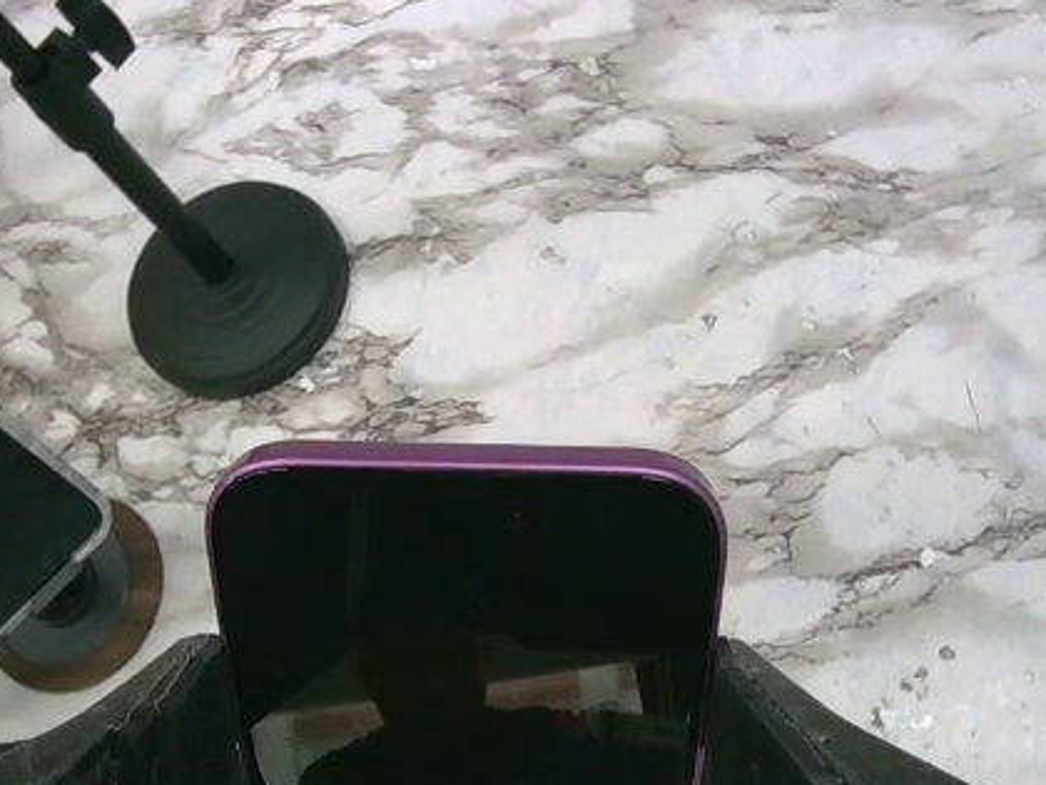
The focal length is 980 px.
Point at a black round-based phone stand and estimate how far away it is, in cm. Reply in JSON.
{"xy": [222, 340], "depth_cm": 45.3}
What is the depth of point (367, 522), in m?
0.127
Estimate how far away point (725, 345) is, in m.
0.415
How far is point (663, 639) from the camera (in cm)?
13.4
